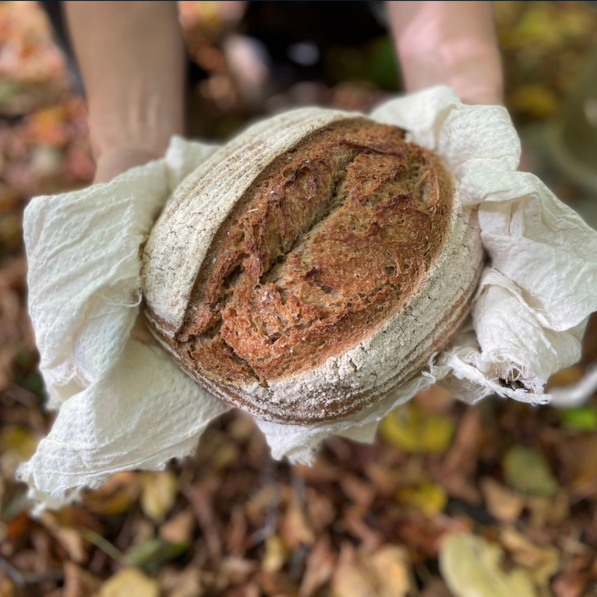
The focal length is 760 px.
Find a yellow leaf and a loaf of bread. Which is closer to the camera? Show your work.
Yellow leaf: at (417, 430), depth ≈ 75.6 cm
Loaf of bread: at (311, 265), depth ≈ 50.5 cm
Depths: 50.5 < 75.6
Closer to the camera: loaf of bread
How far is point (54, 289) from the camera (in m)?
0.52
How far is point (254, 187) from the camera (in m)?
0.52
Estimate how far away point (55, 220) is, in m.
0.52
